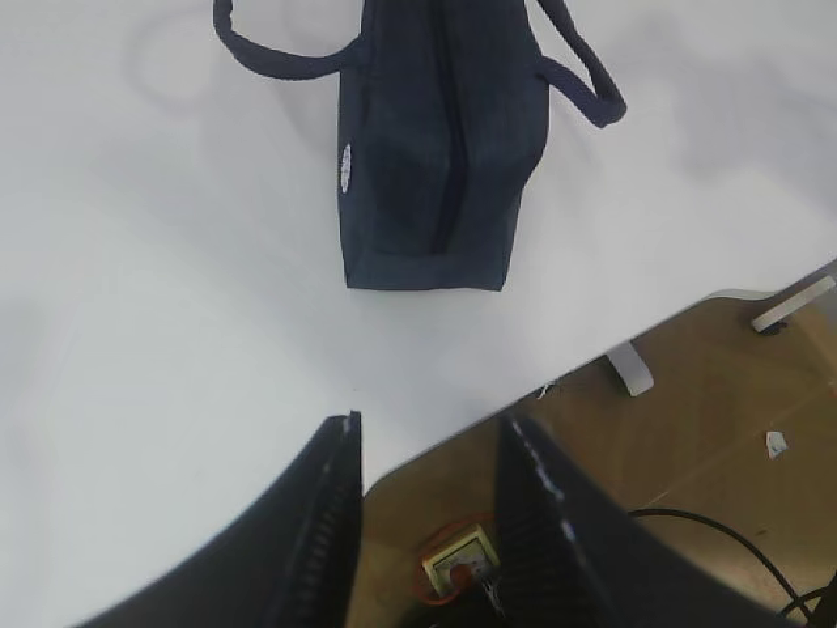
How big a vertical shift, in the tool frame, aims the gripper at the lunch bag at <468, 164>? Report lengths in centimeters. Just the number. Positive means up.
1.5
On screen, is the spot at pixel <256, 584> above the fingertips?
no
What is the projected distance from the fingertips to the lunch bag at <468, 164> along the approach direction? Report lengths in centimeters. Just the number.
25.6
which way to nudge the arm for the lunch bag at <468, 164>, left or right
right
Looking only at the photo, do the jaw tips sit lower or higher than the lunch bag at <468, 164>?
lower
